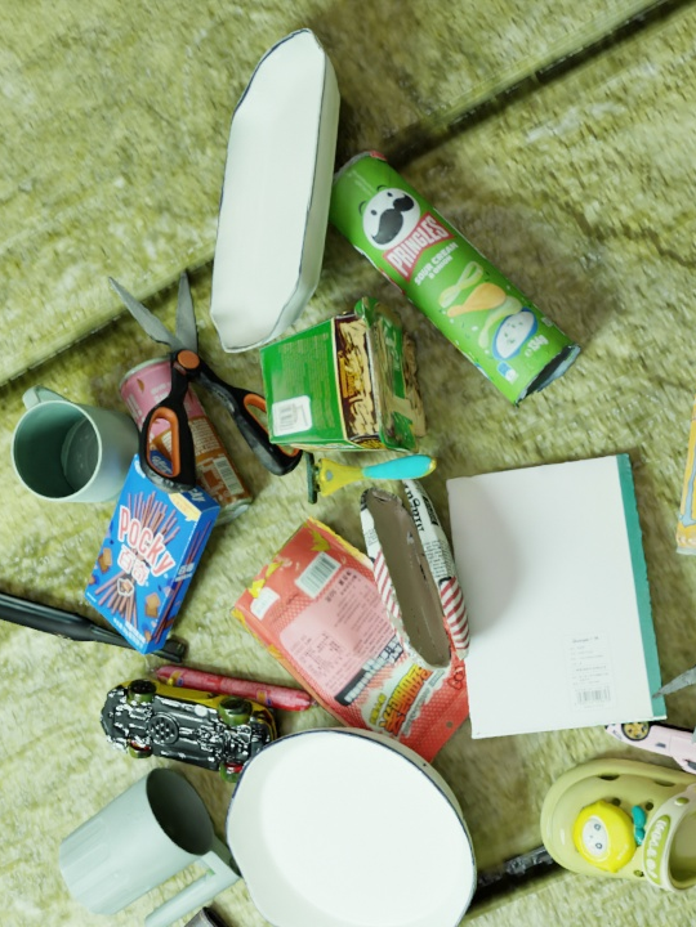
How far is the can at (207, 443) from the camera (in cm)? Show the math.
Edges: (133, 368), (247, 509)
Actual span parallel to the image plane ≈ 15.5 cm
Span in pixels = √((247 − 133)² + (509 − 368)²) = 181 px
Focal length ≈ 1180 px
Distance = focal length × actual span ÷ span in pixels = 1180 × 15.5 ÷ 181 = 101.0 cm
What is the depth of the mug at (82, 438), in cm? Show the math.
Edges: (13, 433), (128, 472)
Actual span parallel to the image plane ≈ 10.3 cm
Span in pixels = √((128 − 13)² + (472 − 433)²) = 121 px
Distance = focal length × actual span ÷ span in pixels = 1180 × 10.3 ÷ 121 = 100.4 cm
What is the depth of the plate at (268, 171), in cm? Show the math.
Edges: (292, 32), (255, 348)
Actual span parallel to the image plane ≈ 26.1 cm
Span in pixels = √((292 − 255)² + (348 − 32)²) = 318 px
Distance = focal length × actual span ÷ span in pixels = 1180 × 26.1 ÷ 318 = 96.8 cm
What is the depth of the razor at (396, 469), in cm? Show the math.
Edges: (306, 479), (436, 463)
Actual span parallel to the image plane ≈ 10.3 cm
Span in pixels = √((436 − 306)² + (479 − 463)²) = 131 px
Distance = focal length × actual span ÷ span in pixels = 1180 × 10.3 ÷ 131 = 92.8 cm
